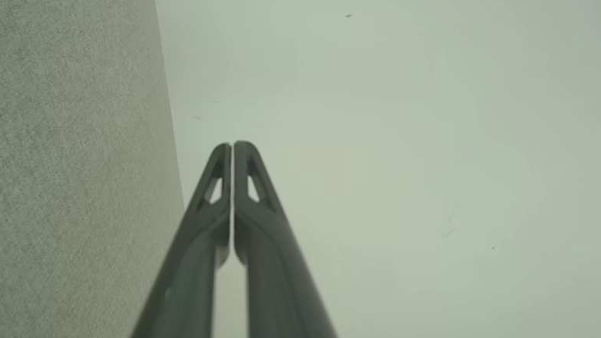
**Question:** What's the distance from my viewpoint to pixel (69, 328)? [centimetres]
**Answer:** ~25.0 centimetres

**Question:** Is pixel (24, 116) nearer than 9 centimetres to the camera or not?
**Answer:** No

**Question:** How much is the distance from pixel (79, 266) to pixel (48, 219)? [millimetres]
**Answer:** ~57 millimetres

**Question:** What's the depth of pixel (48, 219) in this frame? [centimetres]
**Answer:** ~21.9 centimetres

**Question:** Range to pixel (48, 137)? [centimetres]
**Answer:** ~21.7 centimetres

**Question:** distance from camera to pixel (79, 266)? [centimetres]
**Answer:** ~26.0 centimetres

